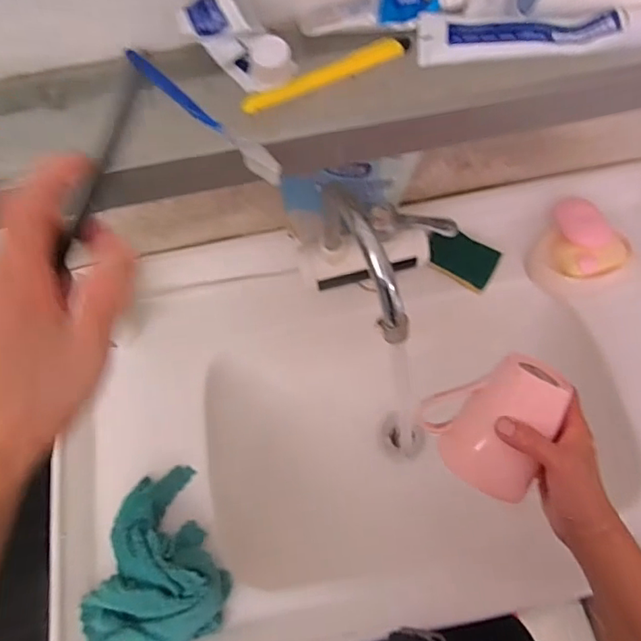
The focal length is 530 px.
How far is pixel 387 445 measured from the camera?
0.731 m

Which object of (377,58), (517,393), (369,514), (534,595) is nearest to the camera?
(377,58)

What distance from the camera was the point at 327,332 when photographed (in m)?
0.739

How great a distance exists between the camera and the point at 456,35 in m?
0.378

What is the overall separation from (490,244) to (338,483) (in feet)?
1.248

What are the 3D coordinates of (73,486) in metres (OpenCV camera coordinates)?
(-0.271, 0.180, 0.597)

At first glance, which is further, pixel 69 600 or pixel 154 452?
pixel 154 452

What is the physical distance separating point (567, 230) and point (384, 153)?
0.264 meters

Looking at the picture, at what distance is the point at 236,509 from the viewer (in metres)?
0.694

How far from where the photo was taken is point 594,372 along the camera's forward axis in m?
0.620

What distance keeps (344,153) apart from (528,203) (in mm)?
306

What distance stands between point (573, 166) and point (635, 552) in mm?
510

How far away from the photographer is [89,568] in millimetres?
567

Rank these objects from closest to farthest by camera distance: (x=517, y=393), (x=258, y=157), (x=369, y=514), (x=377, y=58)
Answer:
(x=258, y=157), (x=377, y=58), (x=517, y=393), (x=369, y=514)

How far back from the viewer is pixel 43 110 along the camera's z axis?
1.317 feet

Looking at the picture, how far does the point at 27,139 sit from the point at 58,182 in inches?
8.07

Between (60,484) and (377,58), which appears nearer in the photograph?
(377,58)

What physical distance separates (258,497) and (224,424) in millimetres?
105

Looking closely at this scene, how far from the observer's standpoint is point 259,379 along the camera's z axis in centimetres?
72.6

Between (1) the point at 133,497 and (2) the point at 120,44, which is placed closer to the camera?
(2) the point at 120,44

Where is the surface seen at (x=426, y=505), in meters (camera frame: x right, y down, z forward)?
(0.139, 0.243, 0.708)

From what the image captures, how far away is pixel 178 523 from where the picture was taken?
580mm

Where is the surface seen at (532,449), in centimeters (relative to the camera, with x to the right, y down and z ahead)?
(17.6, 10.6, 44.2)
